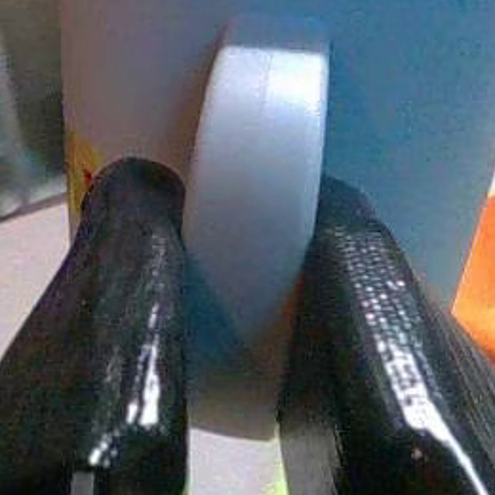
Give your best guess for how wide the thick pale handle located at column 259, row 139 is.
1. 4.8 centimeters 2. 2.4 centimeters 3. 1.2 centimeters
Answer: 3. 1.2 centimeters
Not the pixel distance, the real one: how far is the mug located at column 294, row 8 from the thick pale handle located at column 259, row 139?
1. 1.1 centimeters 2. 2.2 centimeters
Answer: 2. 2.2 centimeters
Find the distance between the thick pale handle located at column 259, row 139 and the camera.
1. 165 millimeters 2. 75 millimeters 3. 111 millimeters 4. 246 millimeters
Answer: 2. 75 millimeters
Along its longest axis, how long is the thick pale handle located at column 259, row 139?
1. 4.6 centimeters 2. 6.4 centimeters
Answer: 1. 4.6 centimeters
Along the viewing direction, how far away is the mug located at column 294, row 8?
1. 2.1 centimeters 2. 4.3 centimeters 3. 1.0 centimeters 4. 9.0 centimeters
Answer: 4. 9.0 centimeters
